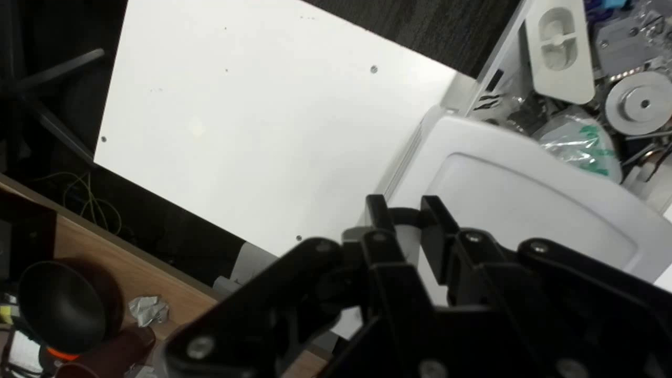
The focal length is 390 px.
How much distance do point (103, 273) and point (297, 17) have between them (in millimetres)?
546

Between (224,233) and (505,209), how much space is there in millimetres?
1253

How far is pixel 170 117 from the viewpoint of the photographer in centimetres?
48.7

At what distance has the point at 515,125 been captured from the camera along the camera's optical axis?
28.2 cm

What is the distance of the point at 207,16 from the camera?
44.5 cm

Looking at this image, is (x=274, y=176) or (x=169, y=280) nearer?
(x=274, y=176)

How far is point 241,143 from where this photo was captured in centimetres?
47.5

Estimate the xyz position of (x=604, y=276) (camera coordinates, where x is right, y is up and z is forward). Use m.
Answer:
(0.073, -0.023, 0.106)

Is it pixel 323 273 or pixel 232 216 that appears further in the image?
pixel 232 216

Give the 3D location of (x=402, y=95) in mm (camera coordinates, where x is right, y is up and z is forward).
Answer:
(71, 105, 421)

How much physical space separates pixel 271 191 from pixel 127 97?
0.222 meters

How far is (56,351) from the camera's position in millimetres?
655

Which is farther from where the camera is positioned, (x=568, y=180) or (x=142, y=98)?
(x=142, y=98)

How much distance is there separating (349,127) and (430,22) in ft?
2.715

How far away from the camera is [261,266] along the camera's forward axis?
119.6cm

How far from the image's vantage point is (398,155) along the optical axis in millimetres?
437

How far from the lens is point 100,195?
1.468 m

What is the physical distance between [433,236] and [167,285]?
61.8 centimetres

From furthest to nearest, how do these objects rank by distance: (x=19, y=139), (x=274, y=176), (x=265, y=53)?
1. (x=19, y=139)
2. (x=274, y=176)
3. (x=265, y=53)

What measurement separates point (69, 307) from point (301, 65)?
0.621m

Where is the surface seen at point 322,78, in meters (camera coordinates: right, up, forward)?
(-0.018, 0.127, 0.434)

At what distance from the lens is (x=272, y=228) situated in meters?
0.492

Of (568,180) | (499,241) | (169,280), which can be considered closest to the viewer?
(568,180)
